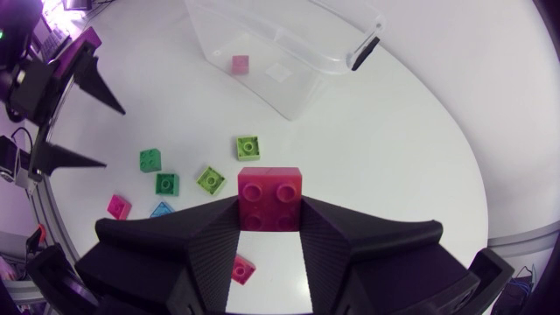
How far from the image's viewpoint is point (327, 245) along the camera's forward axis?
56 millimetres

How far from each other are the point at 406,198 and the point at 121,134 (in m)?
0.547

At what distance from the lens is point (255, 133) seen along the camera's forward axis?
0.318 m

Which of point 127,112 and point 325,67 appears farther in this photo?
point 127,112

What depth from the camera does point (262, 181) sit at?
92 mm

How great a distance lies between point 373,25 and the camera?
0.222m

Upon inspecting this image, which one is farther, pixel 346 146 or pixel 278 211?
pixel 346 146

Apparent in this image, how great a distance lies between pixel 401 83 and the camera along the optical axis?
40.9cm

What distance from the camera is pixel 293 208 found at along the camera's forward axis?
3.70 inches

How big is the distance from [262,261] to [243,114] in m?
0.234

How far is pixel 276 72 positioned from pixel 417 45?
44.6 centimetres

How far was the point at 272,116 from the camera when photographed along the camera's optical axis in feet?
1.090

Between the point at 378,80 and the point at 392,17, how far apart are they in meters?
0.207

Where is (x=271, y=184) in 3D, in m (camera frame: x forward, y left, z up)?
(0.092, 0.000, -0.017)

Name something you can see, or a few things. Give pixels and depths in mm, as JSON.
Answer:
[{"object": "red brick", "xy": [272, 197], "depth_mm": 93}]

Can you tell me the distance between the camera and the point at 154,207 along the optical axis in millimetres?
258

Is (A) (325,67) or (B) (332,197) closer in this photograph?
(A) (325,67)

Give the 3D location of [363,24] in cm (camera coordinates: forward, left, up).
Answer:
(45.5, -26.6, 35.7)
